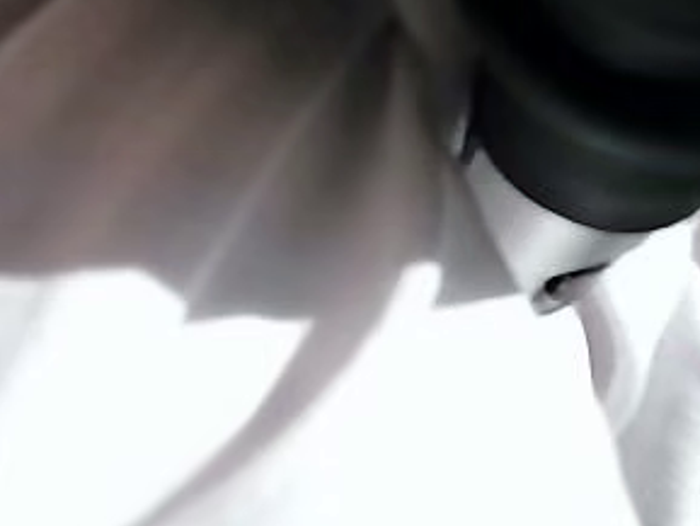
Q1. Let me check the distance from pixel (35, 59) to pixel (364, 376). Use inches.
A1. Around 2.1 inches, point to point.

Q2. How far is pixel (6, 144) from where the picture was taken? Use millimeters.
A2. Around 86 millimeters.

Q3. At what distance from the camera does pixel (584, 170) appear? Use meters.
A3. That's 0.091 meters.

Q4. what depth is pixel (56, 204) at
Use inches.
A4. I'd say 3.4 inches.

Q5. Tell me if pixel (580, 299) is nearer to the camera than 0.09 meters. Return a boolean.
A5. false

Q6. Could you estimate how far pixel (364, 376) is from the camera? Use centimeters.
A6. It's 8.7 centimeters away.

